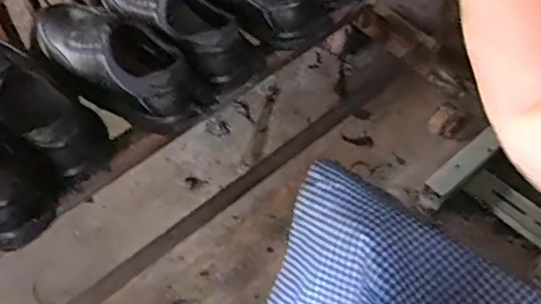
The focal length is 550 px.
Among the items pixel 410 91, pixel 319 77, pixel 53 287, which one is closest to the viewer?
pixel 53 287

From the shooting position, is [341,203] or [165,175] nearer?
[341,203]

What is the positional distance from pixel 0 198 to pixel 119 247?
0.688 meters

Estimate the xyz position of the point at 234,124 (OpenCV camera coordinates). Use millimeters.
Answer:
(-92, -70, 1402)

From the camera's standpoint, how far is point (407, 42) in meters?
1.366

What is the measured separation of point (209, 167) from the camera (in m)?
1.334

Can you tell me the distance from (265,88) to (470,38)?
1122 millimetres

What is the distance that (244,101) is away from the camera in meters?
1.457

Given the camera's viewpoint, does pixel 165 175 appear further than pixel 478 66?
Yes

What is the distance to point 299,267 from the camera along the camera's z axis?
2.376ft

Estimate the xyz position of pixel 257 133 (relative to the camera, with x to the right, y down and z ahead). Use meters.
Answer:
(-0.033, -0.048, 1.406)

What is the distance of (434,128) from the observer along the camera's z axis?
4.224ft

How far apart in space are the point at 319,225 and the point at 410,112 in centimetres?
74.5

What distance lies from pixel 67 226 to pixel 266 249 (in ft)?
1.521

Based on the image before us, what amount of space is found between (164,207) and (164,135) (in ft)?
1.966

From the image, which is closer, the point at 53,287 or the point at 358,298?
the point at 358,298

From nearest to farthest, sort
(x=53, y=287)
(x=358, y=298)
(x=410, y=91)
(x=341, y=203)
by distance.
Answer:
(x=358, y=298) → (x=341, y=203) → (x=53, y=287) → (x=410, y=91)

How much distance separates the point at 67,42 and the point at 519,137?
1.992 feet

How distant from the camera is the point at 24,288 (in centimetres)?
119.8

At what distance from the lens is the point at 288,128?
1.416m

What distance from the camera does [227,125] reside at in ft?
4.590

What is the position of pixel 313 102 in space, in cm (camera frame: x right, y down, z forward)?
(11.2, -12.9, 145.3)

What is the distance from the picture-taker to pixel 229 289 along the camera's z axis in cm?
115.6
